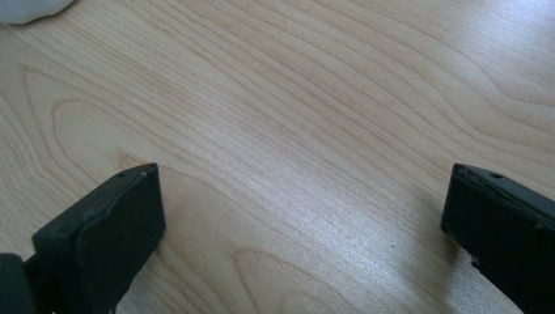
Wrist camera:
Between pixel (505, 247) and pixel (406, 220), the one lying at greater depth is pixel (406, 220).
Between pixel (296, 155) and pixel (306, 42), the one lying at greater depth is pixel (306, 42).
Between pixel (32, 79) and pixel (291, 175), the one lying at greater depth is pixel (32, 79).
Relative to the camera, pixel (60, 84) sits at a depth of 4.9 inches.
The 3D distance between pixel (505, 247) and pixel (306, 42) comes to 4.3 inches.
